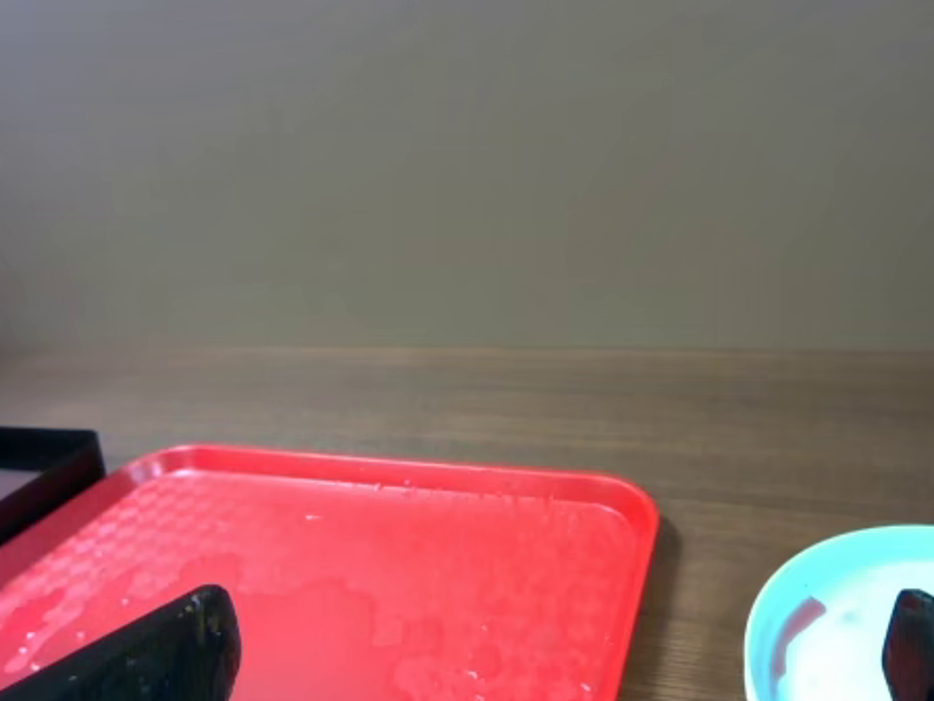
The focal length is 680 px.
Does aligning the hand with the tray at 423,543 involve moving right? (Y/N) N
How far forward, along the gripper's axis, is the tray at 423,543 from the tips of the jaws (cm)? 25.4
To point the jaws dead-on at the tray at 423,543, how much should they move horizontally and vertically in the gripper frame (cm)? left by 8.5, then down by 19.1
